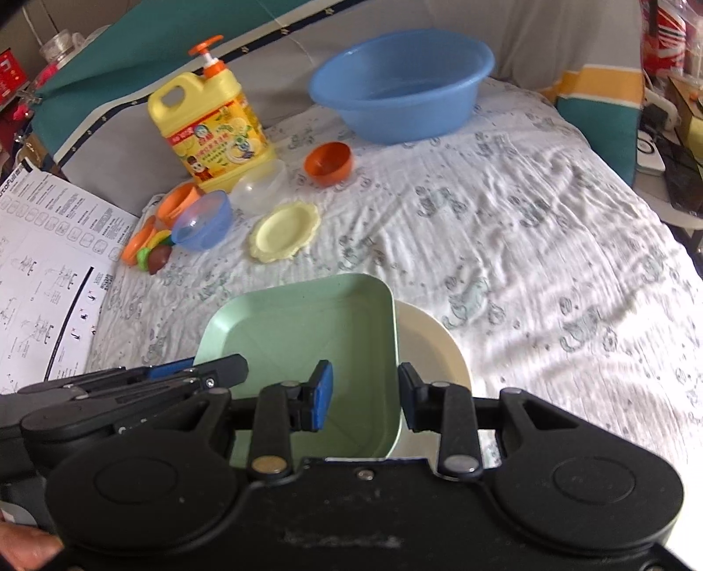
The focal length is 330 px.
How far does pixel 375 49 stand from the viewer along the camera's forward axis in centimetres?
44.9

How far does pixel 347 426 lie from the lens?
0.144 m

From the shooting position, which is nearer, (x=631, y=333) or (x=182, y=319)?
(x=631, y=333)

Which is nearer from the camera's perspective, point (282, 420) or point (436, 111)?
point (282, 420)

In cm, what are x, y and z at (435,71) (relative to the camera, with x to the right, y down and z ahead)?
(12.1, -37.1, 45.5)

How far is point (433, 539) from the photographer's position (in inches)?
1.53

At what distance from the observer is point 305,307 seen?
0.637ft

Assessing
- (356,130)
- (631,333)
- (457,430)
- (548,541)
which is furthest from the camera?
(356,130)

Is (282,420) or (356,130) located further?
(356,130)

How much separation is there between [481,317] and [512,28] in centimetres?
51.3

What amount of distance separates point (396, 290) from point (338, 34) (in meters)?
0.482

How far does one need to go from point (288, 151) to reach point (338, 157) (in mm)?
145

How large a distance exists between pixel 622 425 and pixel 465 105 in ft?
1.310

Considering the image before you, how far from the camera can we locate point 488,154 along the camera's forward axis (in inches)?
14.21

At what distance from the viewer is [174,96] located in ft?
1.515

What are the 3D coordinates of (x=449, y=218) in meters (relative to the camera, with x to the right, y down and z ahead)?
(0.087, -0.074, 0.321)

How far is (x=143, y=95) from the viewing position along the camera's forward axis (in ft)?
1.591

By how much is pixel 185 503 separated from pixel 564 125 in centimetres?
52.7

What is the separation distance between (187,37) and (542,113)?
2.081 feet

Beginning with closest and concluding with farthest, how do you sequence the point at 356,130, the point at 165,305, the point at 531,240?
the point at 531,240 < the point at 165,305 < the point at 356,130

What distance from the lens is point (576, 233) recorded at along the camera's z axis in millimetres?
258

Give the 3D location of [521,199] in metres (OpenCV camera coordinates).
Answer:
(0.165, -0.095, 0.305)

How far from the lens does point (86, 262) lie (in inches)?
21.10
